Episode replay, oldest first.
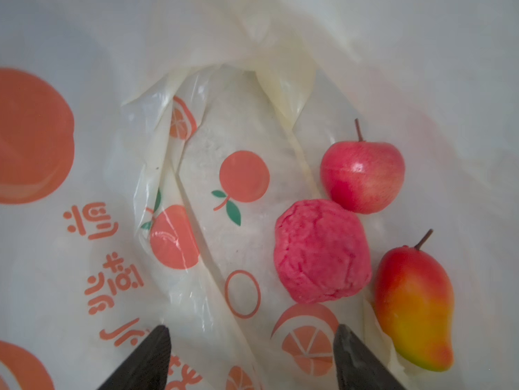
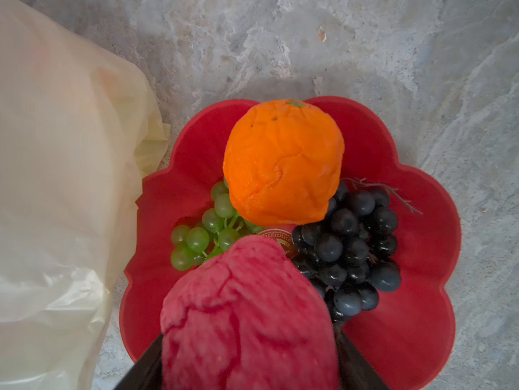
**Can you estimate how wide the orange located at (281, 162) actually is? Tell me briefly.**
It measures about 6.5 centimeters.

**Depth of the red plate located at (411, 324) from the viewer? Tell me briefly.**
18.2 centimeters, roughly.

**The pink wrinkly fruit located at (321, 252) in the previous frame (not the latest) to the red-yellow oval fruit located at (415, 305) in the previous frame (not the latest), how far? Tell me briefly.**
About 10.4 centimeters.

